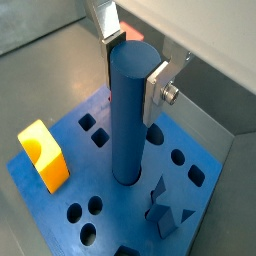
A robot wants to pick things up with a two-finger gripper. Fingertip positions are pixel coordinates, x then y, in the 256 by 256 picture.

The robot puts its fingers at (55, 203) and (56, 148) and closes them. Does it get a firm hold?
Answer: No

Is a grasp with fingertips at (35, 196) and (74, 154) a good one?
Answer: Yes

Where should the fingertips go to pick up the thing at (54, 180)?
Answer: [[34, 168], [62, 146]]

